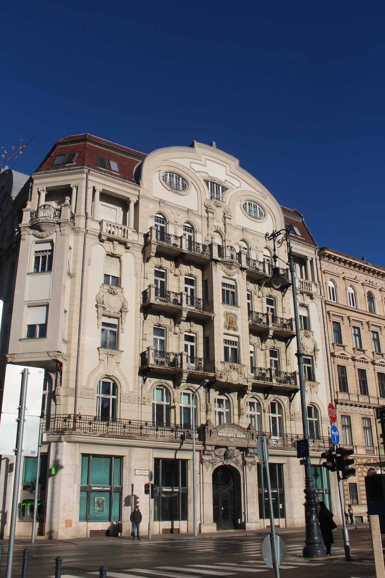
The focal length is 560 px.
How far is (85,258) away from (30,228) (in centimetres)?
376

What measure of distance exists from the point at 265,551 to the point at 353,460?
24.1 ft

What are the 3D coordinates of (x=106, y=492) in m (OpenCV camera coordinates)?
(-4.64, 11.00, 30.31)

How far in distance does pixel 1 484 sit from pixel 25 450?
2325 cm

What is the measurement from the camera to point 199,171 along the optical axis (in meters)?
42.4

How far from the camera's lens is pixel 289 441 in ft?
127

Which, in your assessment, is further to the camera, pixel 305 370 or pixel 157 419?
pixel 305 370

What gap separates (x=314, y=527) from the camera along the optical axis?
18.1 meters

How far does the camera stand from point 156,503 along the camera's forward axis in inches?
1254

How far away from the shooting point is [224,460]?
3469 cm

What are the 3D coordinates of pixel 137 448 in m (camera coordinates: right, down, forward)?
(-3.10, 9.09, 31.81)

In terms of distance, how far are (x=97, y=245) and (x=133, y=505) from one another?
15.5 m

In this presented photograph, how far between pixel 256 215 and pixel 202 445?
63.4 feet

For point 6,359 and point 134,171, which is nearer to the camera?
point 6,359

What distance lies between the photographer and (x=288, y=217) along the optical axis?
161ft

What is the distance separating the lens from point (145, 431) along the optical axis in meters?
32.8

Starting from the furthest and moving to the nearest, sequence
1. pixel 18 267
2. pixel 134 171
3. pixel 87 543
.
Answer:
pixel 134 171 > pixel 18 267 > pixel 87 543

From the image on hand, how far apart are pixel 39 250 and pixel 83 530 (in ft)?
52.3

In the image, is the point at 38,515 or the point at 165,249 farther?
the point at 165,249

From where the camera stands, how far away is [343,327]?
46438 mm

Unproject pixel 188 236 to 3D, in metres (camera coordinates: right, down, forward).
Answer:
(-0.30, -3.79, 40.22)

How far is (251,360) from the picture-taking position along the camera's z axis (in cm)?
3994

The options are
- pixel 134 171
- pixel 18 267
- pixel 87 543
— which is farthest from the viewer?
pixel 134 171
